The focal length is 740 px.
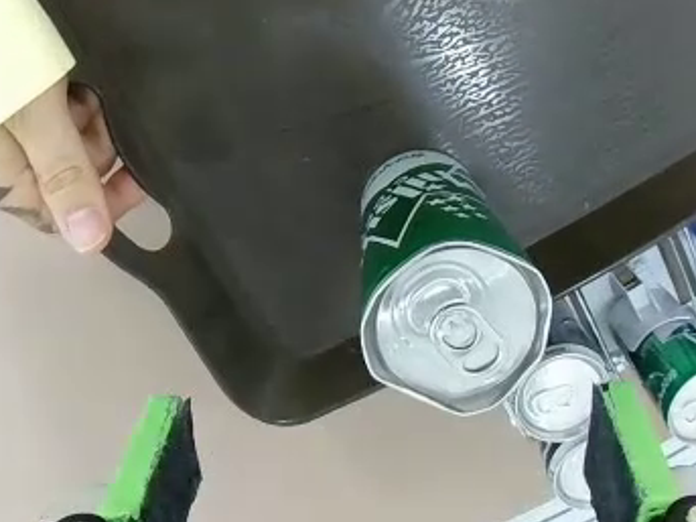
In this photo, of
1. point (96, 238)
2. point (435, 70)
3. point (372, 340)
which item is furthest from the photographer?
point (435, 70)

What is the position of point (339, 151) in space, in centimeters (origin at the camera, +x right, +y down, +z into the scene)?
(-0.3, -4.8, 31.9)

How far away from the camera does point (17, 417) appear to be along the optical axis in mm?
578

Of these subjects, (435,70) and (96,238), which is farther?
(435,70)

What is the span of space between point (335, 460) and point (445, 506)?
0.101m

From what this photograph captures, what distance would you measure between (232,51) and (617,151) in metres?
0.177

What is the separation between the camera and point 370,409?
55.5 centimetres

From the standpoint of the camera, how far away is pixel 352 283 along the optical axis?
34.0 cm

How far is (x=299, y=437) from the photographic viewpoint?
0.566m

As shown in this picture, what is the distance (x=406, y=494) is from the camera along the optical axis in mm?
579

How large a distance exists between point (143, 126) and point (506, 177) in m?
0.165

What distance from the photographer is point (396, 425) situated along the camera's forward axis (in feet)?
1.833

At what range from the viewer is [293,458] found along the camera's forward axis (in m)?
0.573

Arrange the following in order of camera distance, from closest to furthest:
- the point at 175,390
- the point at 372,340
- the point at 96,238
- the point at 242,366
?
1. the point at 372,340
2. the point at 96,238
3. the point at 242,366
4. the point at 175,390

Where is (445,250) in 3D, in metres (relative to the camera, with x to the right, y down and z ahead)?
(0.025, -0.002, 0.187)

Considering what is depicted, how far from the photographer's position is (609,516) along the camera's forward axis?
120 millimetres

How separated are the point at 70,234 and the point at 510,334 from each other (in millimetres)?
174

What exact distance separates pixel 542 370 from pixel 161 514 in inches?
11.49

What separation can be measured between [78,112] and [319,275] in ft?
0.431

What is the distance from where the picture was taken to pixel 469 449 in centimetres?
56.3

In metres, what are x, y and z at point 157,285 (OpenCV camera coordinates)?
(-0.082, 0.011, 0.312)

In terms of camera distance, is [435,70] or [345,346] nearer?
[435,70]

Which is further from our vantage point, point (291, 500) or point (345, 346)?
point (291, 500)
